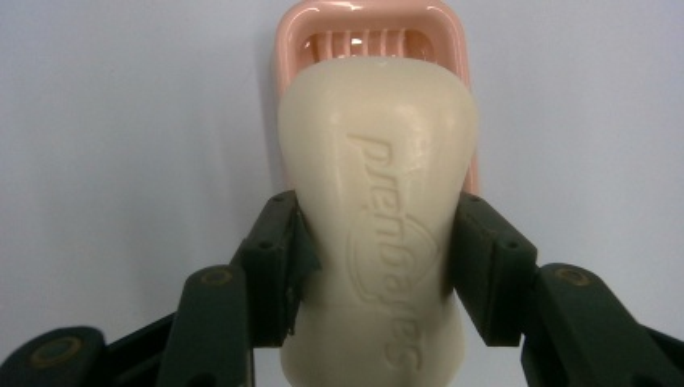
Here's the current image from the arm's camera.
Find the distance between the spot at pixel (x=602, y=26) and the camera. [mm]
208 mm
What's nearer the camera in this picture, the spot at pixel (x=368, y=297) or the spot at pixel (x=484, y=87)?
The spot at pixel (x=368, y=297)
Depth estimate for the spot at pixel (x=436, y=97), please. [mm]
83 mm
